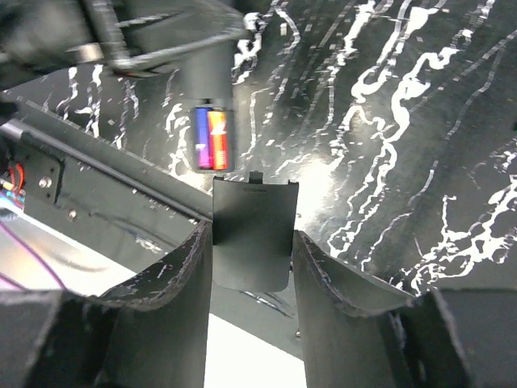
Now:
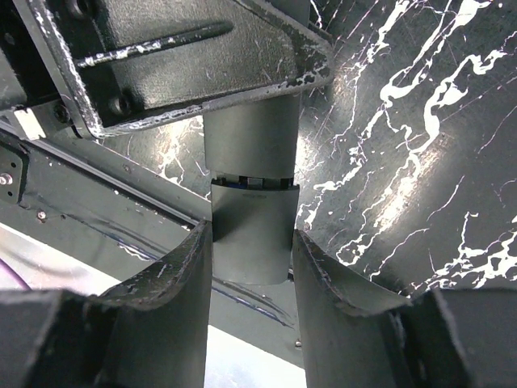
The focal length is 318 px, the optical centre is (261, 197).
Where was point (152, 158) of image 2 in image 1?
[164, 158]
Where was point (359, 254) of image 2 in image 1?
[349, 241]
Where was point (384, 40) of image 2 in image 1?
[353, 46]
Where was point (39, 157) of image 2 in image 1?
[73, 163]
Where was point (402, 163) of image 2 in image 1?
[379, 152]
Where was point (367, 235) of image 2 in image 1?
[354, 222]
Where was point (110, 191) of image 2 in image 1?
[129, 191]
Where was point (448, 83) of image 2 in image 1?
[411, 78]
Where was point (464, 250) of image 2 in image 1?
[447, 233]
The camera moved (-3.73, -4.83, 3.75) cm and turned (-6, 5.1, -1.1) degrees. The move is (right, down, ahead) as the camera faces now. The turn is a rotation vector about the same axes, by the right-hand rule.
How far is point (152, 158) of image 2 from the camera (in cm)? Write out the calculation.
Same point in image 1: (164, 158)
Lens distortion: small
Without the rotation = (164, 158) rotated by (6, -5.1, 1.1) degrees = (131, 120)
Disparity in y = 120 - 158 = -38 px
Pixels from centre = 120 - 197 = -77 px
Depth = (focal length * move down - pixels from centre * move ahead) / disparity = (318 * (-4.83) - (-77) * 3.75) / (-38) = (-1535.94 - (-288.75)) / (-38) = -1247.19 / (-38) = 32.8 cm
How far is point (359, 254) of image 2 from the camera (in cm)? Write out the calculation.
Same point in image 1: (349, 241)
Lens distortion: small
Without the rotation = (349, 241) rotated by (6, -5.1, 1.1) degrees = (318, 208)
Disparity in y = 208 - 254 = -46 px
Pixels from centre = 208 - 197 = 11 px
Depth = (focal length * move down - pixels from centre * move ahead) / disparity = (318 * (-4.83) - 11 * 3.75) / (-46) = (-1535.94 - 41.25) / (-46) = -1577.19 / (-46) = 34.3 cm
